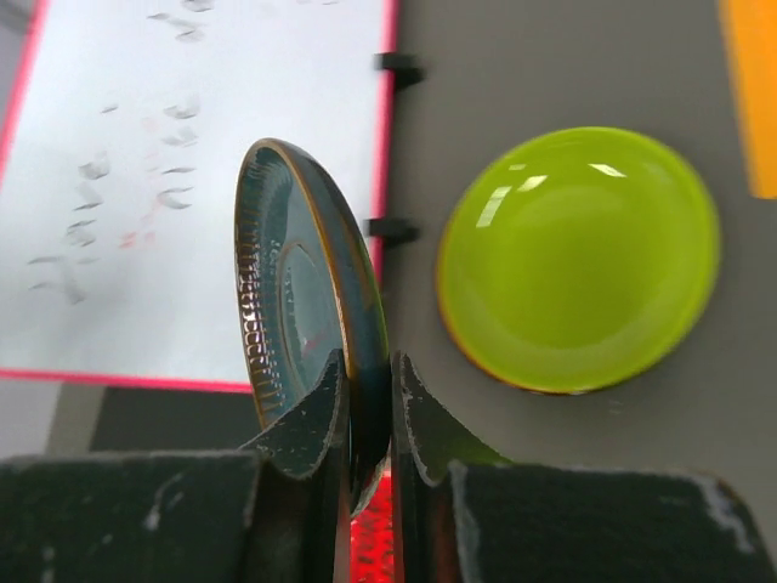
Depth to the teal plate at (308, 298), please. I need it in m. It's 0.195 metres away.
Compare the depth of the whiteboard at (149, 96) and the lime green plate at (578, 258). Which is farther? Farther: the whiteboard
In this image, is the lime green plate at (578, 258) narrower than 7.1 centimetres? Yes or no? no
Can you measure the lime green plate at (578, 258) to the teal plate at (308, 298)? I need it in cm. It comes to 16.6 centimetres.
